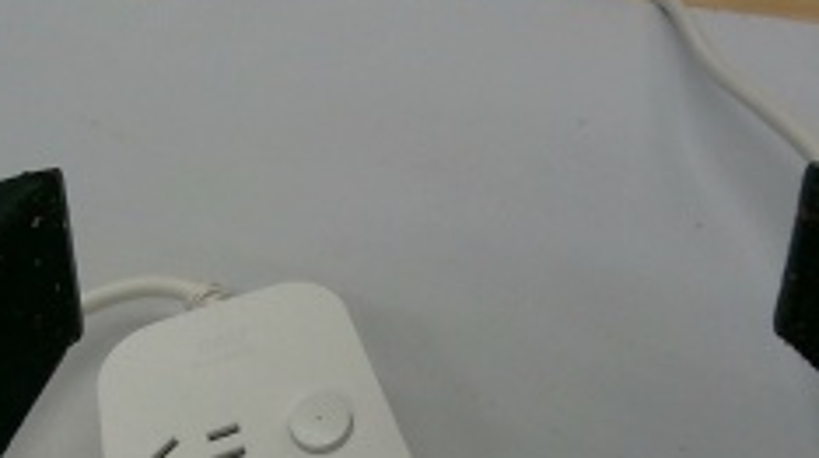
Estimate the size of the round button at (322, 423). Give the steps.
Actual size: about 1.5 cm
Opposite edges: (288, 423), (351, 423)
Size in the image = 351 - 288 = 63 px
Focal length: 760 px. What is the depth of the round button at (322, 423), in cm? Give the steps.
Distance from the camera = focal length * actual size / size in the image = 760 * 1.5 / 63 = 18.1 cm
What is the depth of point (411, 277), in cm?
25.2
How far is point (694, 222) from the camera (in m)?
0.260
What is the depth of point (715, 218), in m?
0.260
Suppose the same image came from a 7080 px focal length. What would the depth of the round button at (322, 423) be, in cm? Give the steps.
Distance from the camera = focal length * actual size / size in the image = 7080 * 1.5 / 63 = 168.6 cm
